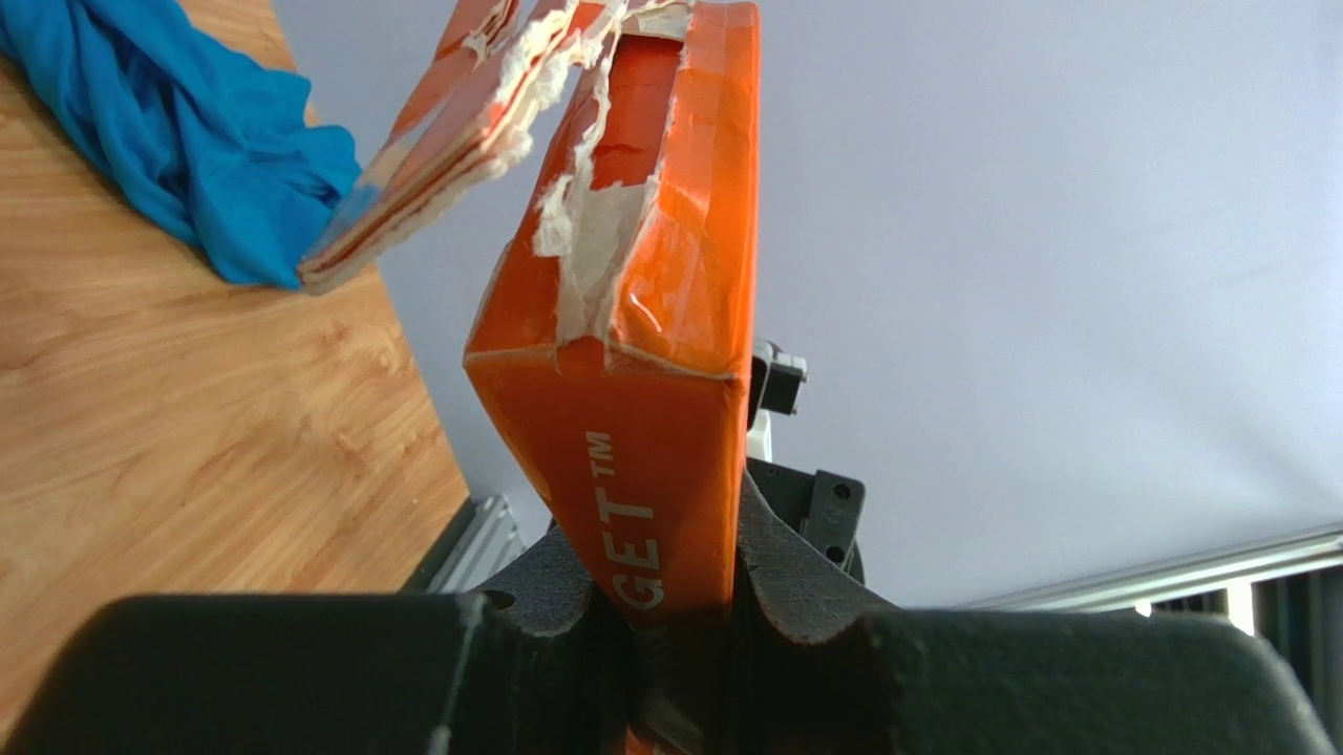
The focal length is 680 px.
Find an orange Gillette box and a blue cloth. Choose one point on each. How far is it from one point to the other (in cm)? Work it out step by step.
Orange Gillette box: pixel (609, 344), depth ≈ 5.7 cm
Blue cloth: pixel (179, 116), depth ≈ 37.6 cm
Gap across the image ≈ 31.1 cm
Depth gap = 37.6 − 5.7 = 31.9 cm
Distance = √(gap across the image² + depth gap²) = √(31.1² + 31.9²) = 44.6 cm
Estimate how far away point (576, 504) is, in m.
0.07
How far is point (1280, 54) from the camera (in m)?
0.61
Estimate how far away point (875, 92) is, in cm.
63.8
